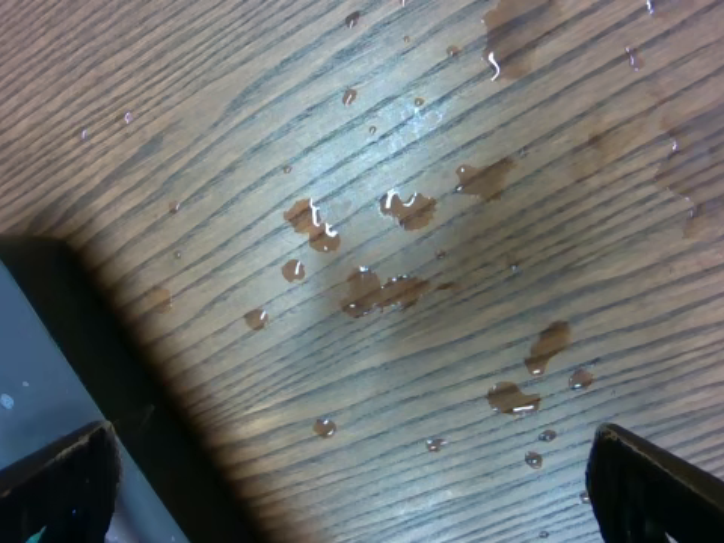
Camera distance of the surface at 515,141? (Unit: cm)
17.5 centimeters

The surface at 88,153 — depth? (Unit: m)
0.198 meters

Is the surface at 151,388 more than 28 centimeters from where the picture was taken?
no

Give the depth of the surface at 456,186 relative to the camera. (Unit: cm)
18.1 centimeters

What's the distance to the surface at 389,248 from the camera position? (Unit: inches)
7.4 inches

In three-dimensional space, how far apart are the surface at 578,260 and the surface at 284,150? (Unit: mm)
117 millimeters

